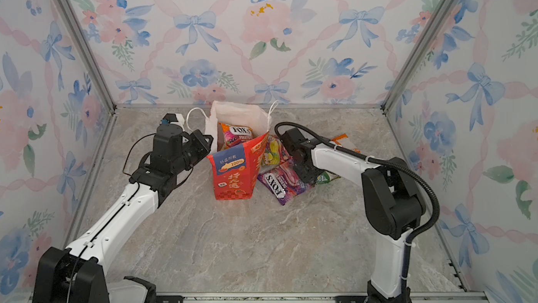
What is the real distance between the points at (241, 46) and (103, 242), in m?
0.81
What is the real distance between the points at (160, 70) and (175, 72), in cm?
5.7
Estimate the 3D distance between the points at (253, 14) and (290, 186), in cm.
58.8
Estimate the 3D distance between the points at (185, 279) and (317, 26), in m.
0.91
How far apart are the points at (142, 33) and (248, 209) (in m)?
0.71
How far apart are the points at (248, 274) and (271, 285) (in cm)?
6.9
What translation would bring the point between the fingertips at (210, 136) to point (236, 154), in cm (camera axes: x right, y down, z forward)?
7.3, 4.8, -3.9
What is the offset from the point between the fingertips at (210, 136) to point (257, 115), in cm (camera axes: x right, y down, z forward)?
14.0, -6.5, 6.8
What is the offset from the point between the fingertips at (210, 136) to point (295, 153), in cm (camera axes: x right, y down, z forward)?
23.0, 4.5, -5.3
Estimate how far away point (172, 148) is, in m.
0.63
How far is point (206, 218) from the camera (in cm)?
92.1
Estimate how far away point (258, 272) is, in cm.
81.9
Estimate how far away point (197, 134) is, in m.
0.72
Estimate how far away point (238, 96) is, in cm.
123.2
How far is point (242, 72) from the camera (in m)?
1.14
